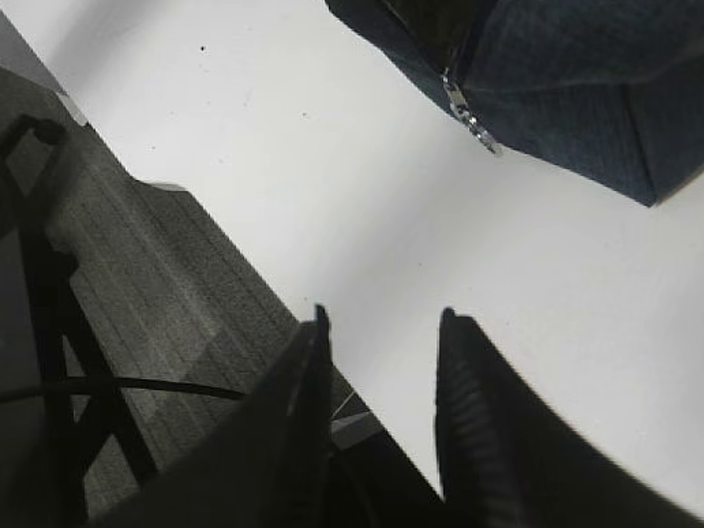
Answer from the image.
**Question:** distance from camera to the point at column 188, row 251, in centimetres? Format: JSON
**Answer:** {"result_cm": 161}

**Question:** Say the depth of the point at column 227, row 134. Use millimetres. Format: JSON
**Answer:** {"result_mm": 436}

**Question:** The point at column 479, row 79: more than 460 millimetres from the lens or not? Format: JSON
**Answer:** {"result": false}

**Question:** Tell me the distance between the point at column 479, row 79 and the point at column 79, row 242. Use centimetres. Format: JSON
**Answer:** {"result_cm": 181}

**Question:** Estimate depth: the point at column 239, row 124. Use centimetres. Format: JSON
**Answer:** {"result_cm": 43}

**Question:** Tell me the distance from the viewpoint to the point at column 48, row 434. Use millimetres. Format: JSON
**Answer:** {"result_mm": 483}

